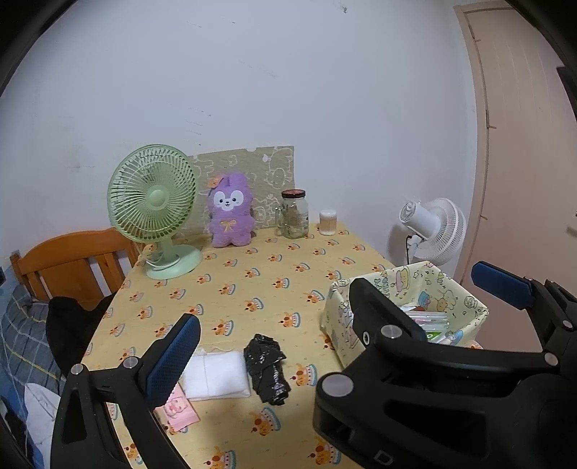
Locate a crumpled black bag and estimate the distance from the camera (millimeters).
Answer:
(266, 368), 254 millimeters

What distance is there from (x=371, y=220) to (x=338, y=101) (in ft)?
1.607

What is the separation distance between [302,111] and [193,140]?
14.36 inches

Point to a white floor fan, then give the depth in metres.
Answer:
[432,231], 0.731 metres

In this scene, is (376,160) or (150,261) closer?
(150,261)

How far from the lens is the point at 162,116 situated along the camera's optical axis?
1.701ft

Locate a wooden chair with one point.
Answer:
[68, 263]

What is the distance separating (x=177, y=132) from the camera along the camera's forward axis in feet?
1.839

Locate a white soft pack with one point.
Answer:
(216, 375)

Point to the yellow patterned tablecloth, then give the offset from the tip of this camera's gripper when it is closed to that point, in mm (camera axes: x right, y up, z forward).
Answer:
[252,289], offset (-82, -42, 332)

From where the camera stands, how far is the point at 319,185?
761mm

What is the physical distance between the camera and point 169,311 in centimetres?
39.4

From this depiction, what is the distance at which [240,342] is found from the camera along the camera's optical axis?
33.2 centimetres

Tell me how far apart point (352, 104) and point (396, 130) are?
22.3 cm

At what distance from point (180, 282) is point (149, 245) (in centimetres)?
32.9

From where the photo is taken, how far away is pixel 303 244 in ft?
2.126

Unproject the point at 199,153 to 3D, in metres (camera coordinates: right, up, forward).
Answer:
(-0.291, 0.314, 0.612)

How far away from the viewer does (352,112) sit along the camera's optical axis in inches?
26.05

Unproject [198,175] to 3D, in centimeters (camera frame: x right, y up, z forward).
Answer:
(-29.8, 24.8, 64.2)

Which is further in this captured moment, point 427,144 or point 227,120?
point 427,144

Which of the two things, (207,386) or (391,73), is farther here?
(391,73)

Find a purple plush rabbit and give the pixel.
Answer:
(231,212)

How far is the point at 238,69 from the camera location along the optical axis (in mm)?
512
